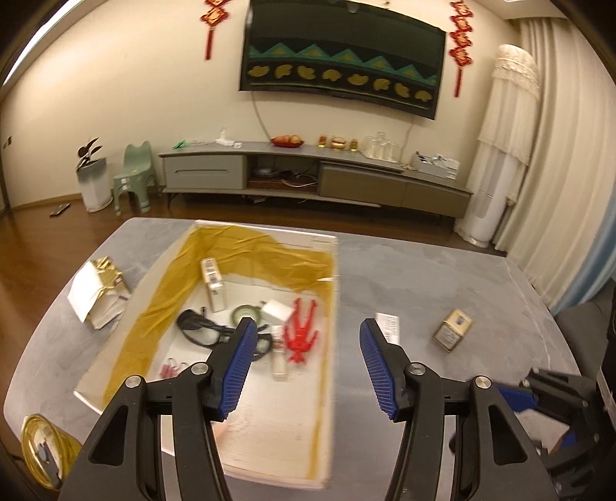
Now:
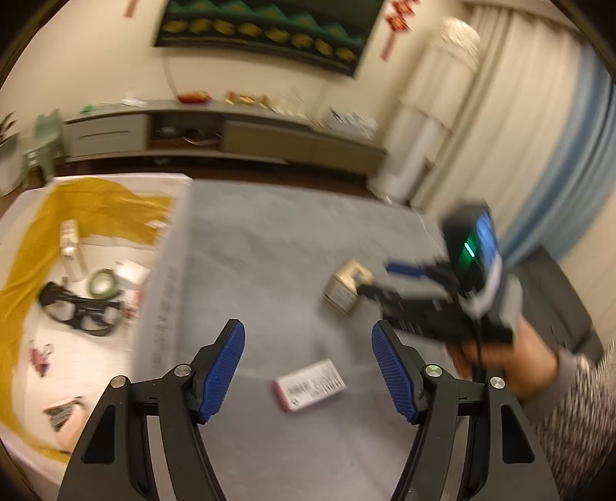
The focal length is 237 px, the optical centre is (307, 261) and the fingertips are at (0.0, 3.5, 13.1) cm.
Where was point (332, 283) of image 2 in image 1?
[440, 327]
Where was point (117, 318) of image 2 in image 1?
[267, 348]
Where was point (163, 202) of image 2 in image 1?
[314, 256]
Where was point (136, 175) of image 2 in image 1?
[284, 230]
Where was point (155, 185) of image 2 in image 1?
[307, 241]
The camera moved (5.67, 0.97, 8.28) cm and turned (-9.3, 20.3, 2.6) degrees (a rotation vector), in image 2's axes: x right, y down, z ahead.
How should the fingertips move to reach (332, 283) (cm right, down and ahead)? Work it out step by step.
In image 1: (440, 327)
Lens distortion: too large to triangulate
Depth ≈ 31.1 cm
Right of the camera = (x - centre x) * depth / focal length = (332 - 307) * 31.1 / 237 = 3.3 cm
Down from the camera = (y - centre y) * depth / focal length = (283 - 261) * 31.1 / 237 = 2.9 cm
From the fingertips = (right, down, depth) - fingertips = (3.3, 2.9, 31.1) - (0.0, 3.5, 13.1) = (3.3, -0.6, 18.0) cm
Between the fingers? no
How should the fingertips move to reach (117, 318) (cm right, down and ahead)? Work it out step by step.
In image 1: (267, 348)
Lens distortion: too large to triangulate
Depth ≈ 19.4 cm
Right of the camera ≈ -21.2 cm
Down from the camera ≈ 6.4 cm
From the fingertips = (right, down, depth) - fingertips = (-21.2, 6.4, 19.4) - (0.0, 3.5, 13.1) = (-21.2, 2.9, 6.3) cm
Between the fingers? no
